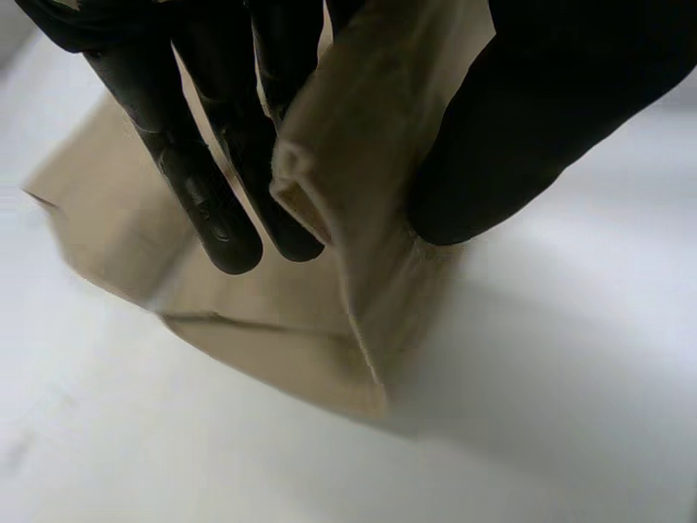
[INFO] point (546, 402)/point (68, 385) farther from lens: Point (68, 385)
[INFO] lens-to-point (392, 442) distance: 216 mm
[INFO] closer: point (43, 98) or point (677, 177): Point (677, 177)
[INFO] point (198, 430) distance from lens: 239 mm
